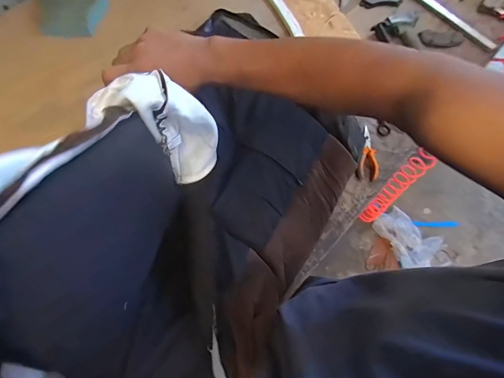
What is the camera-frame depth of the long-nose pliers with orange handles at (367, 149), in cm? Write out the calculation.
Opposite edges: (367, 127), (359, 179)
Actual span across the view ~ 14.2 cm
Apparent span = sqrt((367 - 359)**2 + (179 - 127)**2) = 53 px
Focal length ~ 270 px
Depth = focal length * actual span / apparent span = 270 * 14.2 / 53 = 72.3 cm
